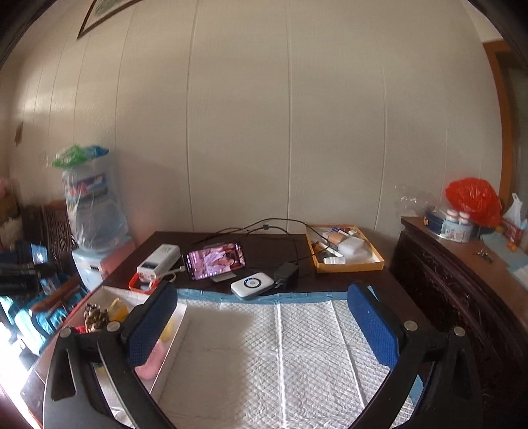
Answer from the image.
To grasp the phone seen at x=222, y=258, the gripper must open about 73 millimeters.
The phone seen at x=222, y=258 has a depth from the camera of 517 millimeters.
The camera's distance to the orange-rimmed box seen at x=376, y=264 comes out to 510 millimeters.
